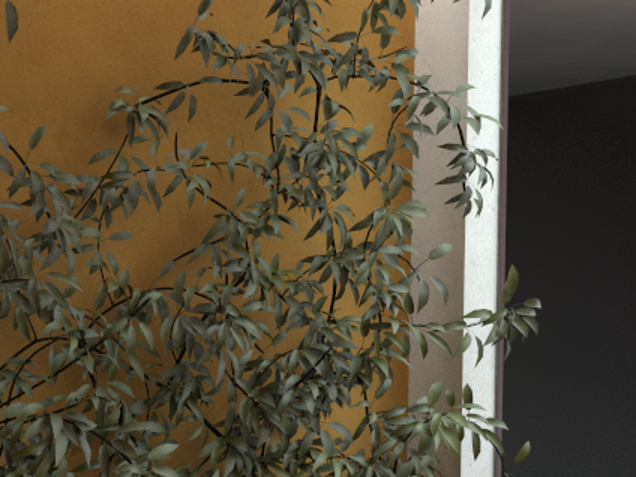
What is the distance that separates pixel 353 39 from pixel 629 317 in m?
4.18

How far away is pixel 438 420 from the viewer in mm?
3336

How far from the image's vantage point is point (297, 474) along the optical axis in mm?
3316

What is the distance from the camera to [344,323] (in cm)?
341

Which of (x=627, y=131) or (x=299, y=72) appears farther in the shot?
(x=627, y=131)

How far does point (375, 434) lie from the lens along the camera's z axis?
3.43 meters

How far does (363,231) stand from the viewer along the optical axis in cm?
376

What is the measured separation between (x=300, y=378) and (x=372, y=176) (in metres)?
0.76

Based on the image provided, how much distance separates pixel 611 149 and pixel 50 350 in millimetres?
5172

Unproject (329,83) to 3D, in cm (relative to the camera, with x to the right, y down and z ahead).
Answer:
(3, -43, 371)

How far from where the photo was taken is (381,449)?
3.38m

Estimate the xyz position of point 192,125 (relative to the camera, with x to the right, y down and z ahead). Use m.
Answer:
(-0.32, -0.29, 3.48)

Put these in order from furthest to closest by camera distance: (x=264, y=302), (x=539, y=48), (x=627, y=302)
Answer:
(x=627, y=302)
(x=539, y=48)
(x=264, y=302)

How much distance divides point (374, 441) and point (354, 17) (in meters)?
1.20

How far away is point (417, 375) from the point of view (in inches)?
149

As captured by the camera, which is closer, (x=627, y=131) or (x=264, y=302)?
(x=264, y=302)

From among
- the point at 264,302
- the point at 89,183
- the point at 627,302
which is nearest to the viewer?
the point at 89,183

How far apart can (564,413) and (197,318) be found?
505 cm

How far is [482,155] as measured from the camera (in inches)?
137

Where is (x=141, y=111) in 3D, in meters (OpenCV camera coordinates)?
(-0.42, -0.30, 3.24)

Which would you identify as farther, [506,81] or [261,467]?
[506,81]

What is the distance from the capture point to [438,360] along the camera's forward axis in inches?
146

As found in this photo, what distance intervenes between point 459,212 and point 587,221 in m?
4.28
